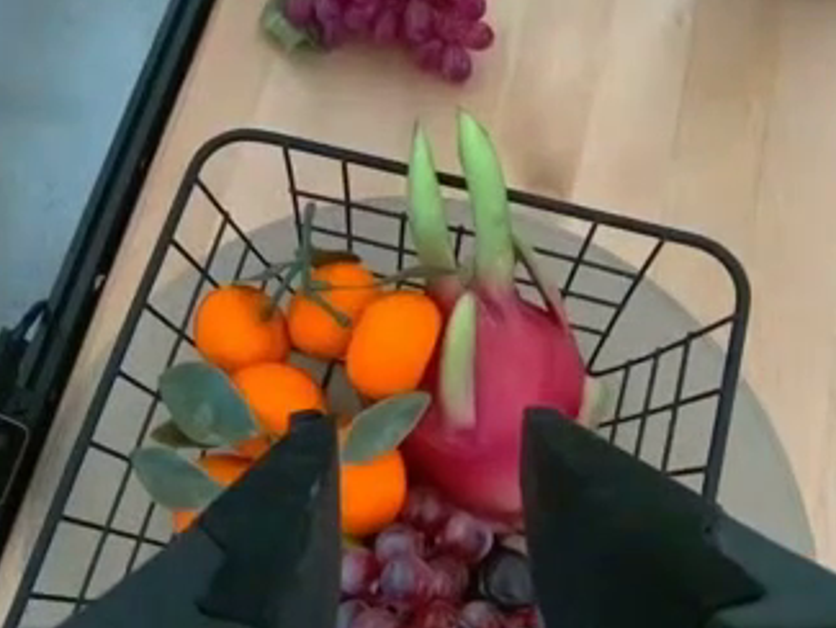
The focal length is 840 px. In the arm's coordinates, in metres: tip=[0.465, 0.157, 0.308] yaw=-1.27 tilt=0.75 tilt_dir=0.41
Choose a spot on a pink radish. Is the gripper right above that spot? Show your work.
Pink radish: pixel (500, 379)
Spot straight below the gripper: (416, 576)
Offset right in the image: about 0.034 m
Offset up in the image: about 0.073 m
Image right, in the arm's axes = (cos(yaw), sin(yaw)) = (cos(-1.27), sin(-1.27)) = (0.296, -0.955)
Image up, in the arm's axes = (-sin(yaw), cos(yaw)) = (0.955, 0.296)
Move = offset right * image right + offset up * image up = 0.034 * (0.296, -0.955) + 0.073 * (0.955, 0.296) = (0.080, -0.011) m
Goal = tip + move = (0.465, 0.157) + (0.080, -0.011) = (0.545, 0.146) m
Length of the move = sqrt(0.080^2 + (-0.011)^2) = 0.081 m
Lined up (within 0.02 m)? 0.081 >= 0.02, so no
